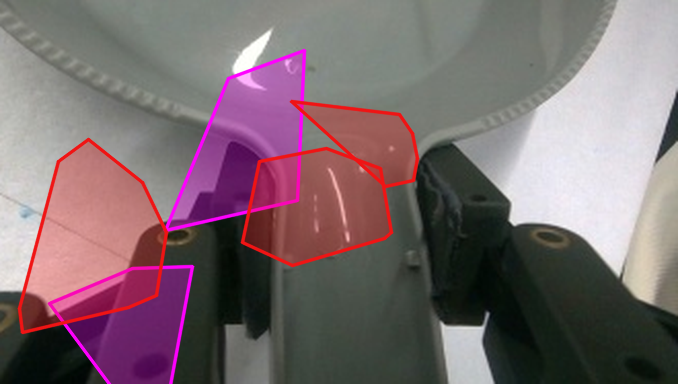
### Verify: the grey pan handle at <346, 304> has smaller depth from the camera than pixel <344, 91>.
Yes.

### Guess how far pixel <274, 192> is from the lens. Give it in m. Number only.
0.088

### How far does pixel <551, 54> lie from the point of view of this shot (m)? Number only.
0.112

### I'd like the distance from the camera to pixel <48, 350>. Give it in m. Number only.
0.057

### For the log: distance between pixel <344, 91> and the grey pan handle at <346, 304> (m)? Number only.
0.058

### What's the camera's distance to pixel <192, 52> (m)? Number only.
0.108

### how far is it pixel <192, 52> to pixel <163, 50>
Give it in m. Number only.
0.007

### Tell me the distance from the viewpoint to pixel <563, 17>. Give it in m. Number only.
0.119

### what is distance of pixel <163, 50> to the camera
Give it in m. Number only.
0.106

